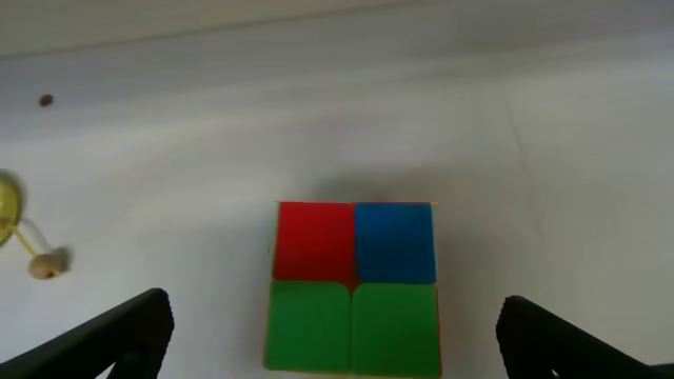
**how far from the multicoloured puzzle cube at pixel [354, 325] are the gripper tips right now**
0.010 m.

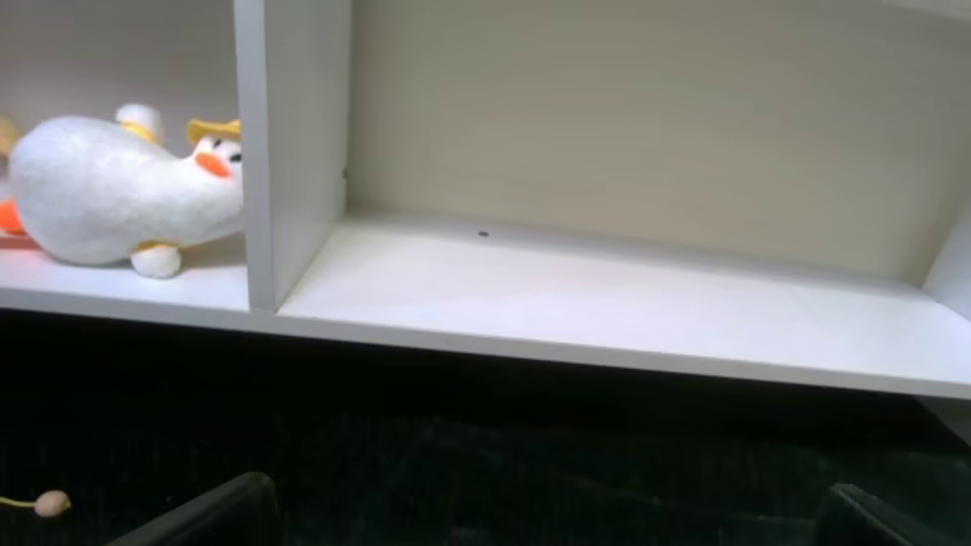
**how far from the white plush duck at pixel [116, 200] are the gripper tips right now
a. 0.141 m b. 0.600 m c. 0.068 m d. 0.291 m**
d. 0.291 m

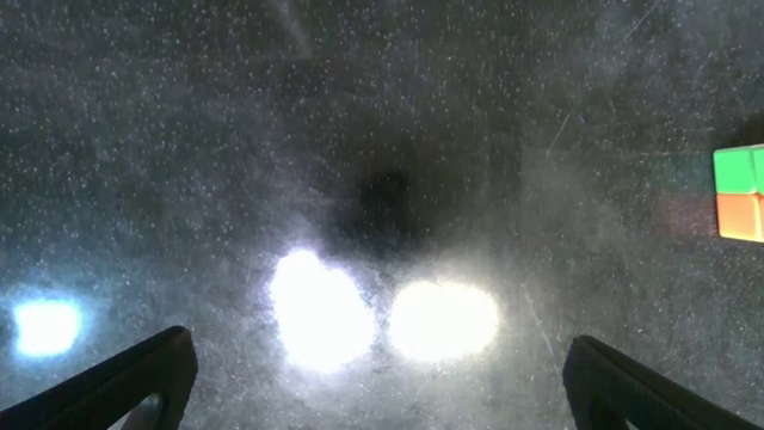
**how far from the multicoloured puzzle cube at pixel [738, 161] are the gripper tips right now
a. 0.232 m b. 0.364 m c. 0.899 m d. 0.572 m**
a. 0.232 m

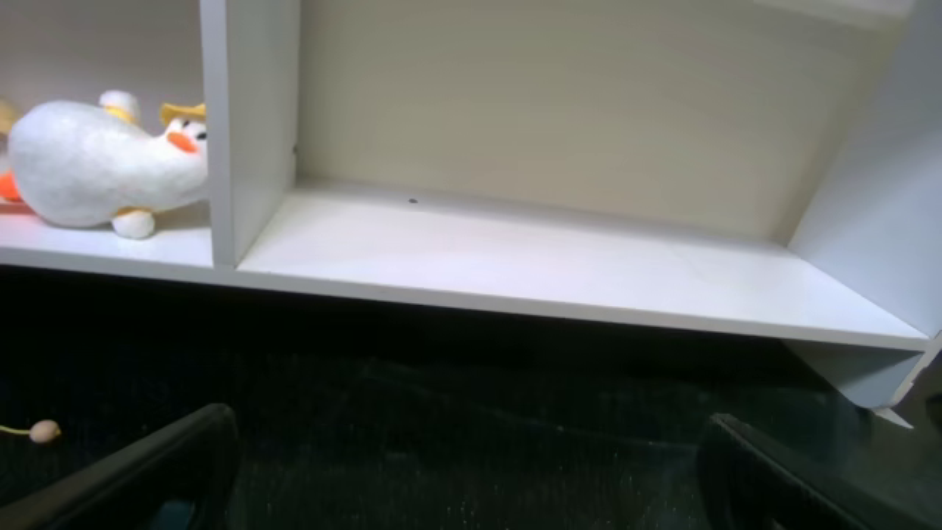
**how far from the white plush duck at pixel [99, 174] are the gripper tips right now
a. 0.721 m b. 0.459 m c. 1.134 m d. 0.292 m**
d. 0.292 m

